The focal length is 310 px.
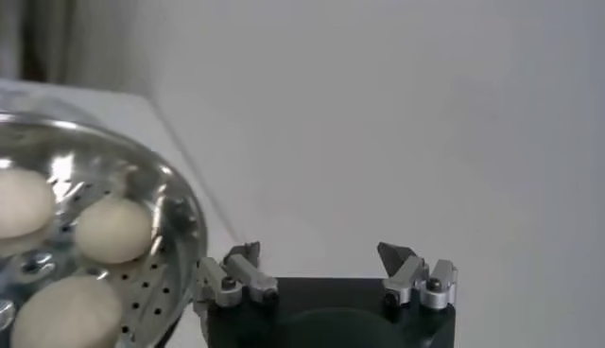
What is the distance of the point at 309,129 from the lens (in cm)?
50.3

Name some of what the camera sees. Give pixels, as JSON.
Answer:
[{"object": "perforated floor", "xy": [156, 289]}]

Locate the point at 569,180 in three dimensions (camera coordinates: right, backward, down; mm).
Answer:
(249, -293, 2)

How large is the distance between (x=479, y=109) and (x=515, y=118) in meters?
0.036

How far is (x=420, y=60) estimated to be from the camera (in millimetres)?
381

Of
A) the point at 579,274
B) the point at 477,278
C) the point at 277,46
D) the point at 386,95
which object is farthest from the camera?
the point at 277,46

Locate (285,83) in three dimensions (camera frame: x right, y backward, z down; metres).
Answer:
(-0.035, -0.519, -0.156)

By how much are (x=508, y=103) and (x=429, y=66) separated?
0.098 m

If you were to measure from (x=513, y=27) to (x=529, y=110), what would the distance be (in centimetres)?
8.4

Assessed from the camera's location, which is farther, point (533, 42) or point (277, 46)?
point (277, 46)

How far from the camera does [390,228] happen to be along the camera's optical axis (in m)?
0.426

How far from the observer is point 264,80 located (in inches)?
21.37

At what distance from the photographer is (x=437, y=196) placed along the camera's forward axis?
379mm

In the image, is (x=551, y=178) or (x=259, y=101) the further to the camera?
(x=259, y=101)

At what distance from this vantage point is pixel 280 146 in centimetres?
53.2

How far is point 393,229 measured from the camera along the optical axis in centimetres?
42.4

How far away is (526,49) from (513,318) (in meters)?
0.279

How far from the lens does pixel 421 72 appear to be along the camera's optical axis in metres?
0.381
